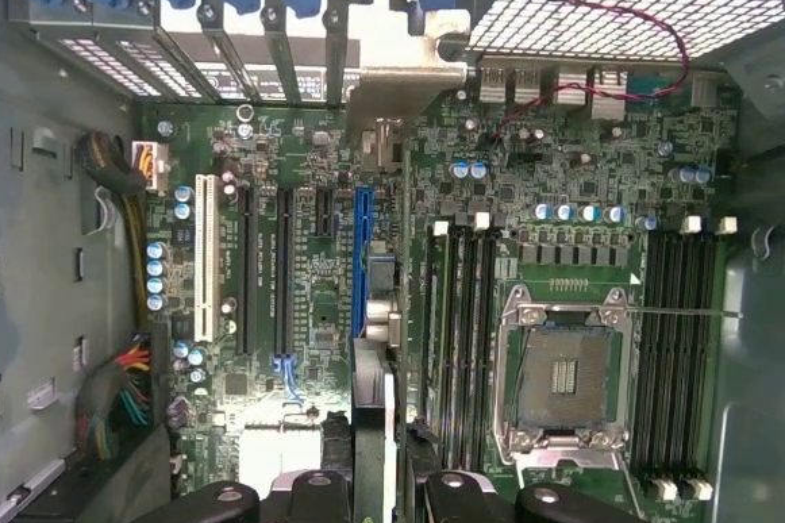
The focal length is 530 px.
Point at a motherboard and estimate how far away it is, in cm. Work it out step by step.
Location: (539, 246)
Edges: (148, 284), (705, 313)
Span in pixels = sqrt((705 - 148)^2 + (313 - 284)^2) = 558 px
Actual span: about 28.0 cm
Distance = focal length * actual span / span in pixels = 530 * 28.0 / 558 = 26.6 cm
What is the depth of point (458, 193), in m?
0.287
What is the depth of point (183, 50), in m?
0.197
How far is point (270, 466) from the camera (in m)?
0.291
